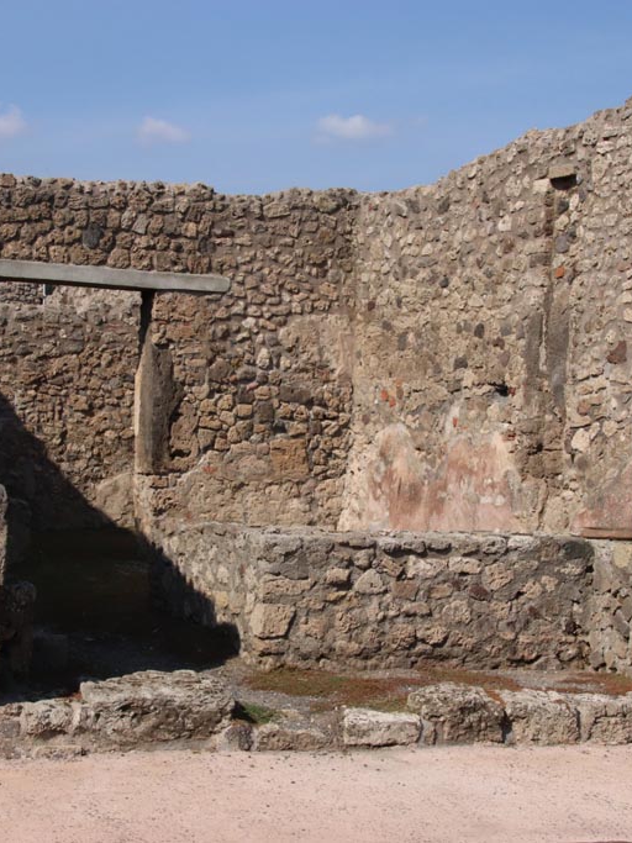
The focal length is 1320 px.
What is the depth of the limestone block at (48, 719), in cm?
585.2
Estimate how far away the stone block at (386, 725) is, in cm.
621.1
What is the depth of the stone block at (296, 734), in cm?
609.0
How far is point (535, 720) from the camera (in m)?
6.457
